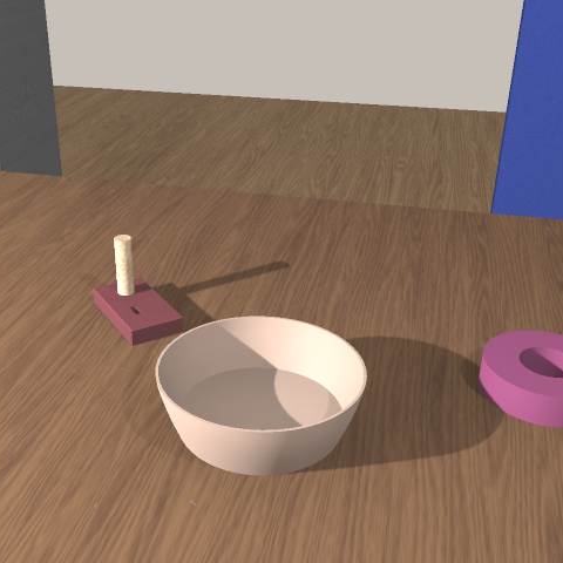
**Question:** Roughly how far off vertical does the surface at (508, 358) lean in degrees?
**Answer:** About 90 deg

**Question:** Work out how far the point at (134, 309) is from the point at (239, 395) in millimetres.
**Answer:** About 117 millimetres

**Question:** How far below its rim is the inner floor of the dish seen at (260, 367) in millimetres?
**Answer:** About 29 millimetres

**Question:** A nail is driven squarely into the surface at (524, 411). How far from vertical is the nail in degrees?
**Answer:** About 90 deg

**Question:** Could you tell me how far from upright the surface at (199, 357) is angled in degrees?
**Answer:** About 18 deg

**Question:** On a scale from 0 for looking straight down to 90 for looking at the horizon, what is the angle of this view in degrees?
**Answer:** About 63 deg

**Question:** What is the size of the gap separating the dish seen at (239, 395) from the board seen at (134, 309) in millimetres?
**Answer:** About 56 millimetres

